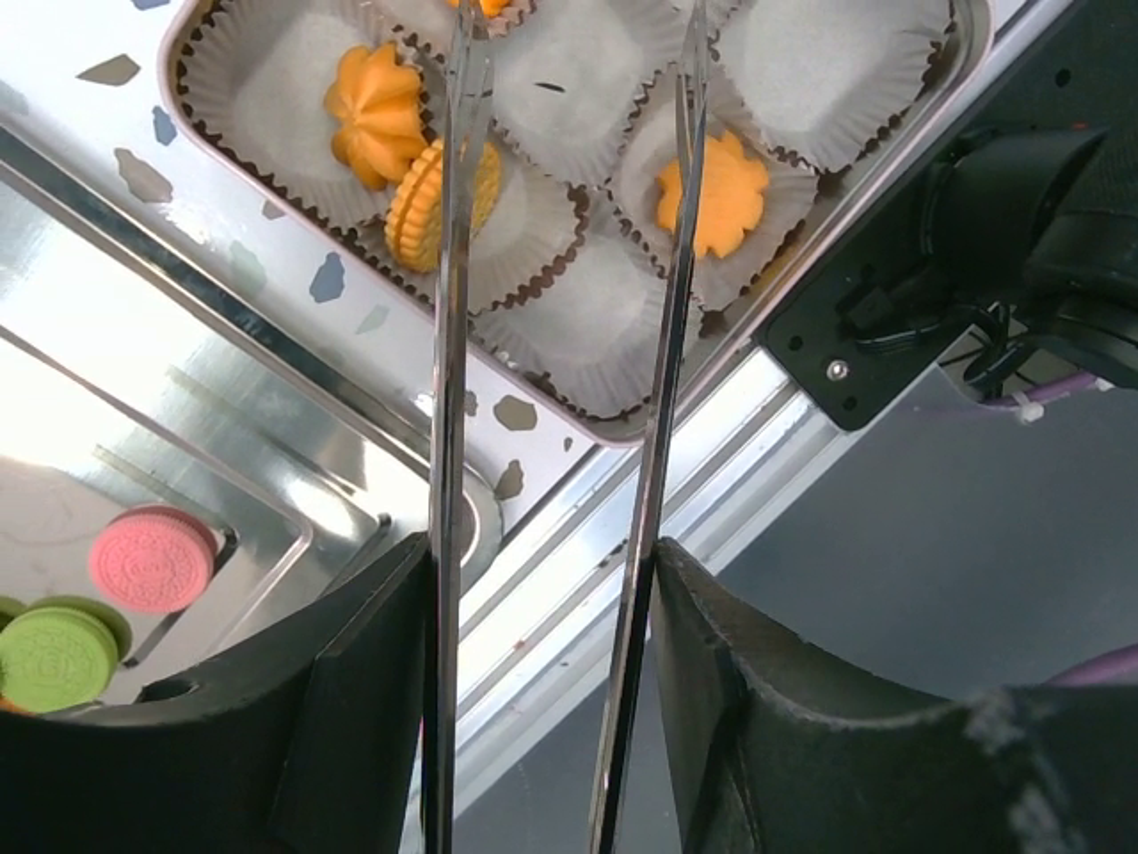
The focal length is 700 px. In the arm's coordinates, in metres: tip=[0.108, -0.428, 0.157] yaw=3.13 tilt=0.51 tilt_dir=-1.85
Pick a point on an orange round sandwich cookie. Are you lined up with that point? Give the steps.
Orange round sandwich cookie: pixel (413, 232)
Going straight down, the gripper lands at: (502, 374)
Gap right in the image ~ -0.029 m
Gap up in the image ~ 0.059 m
Image right, in the arm's axes = (cos(yaw), sin(yaw)) = (cos(3.13), sin(3.13)) = (-1.000, 0.012)
Image up, in the arm's axes = (-sin(yaw), cos(yaw)) = (-0.012, -1.000)
Move = gap right * image right + gap up * image up = -0.029 * (-1.000, 0.012) + 0.059 * (-0.012, -1.000) = (0.028, -0.059) m
Target = tip + move = (0.108, -0.428) + (0.028, -0.059) = (0.136, -0.487) m
Distance to move = sqrt(0.028**2 + (-0.059)**2) = 0.065 m
Lined up (within 0.02 m)? 0.065 >= 0.02, so no
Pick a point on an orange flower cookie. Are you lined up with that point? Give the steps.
Orange flower cookie: pixel (374, 96)
Going straight down, the gripper lands at: (502, 374)
Gap right in the image ~ -0.038 m
Gap up in the image ~ 0.097 m
Image right, in the arm's axes = (cos(yaw), sin(yaw)) = (cos(3.13), sin(3.13)) = (-1.000, 0.012)
Image up, in the arm's axes = (-sin(yaw), cos(yaw)) = (-0.012, -1.000)
Move = gap right * image right + gap up * image up = -0.038 * (-1.000, 0.012) + 0.097 * (-0.012, -1.000) = (0.037, -0.097) m
Target = tip + move = (0.108, -0.428) + (0.037, -0.097) = (0.145, -0.525) m
Distance to move = sqrt(0.037**2 + (-0.097)**2) = 0.104 m
Lined up (within 0.02 m)? 0.104 >= 0.02, so no
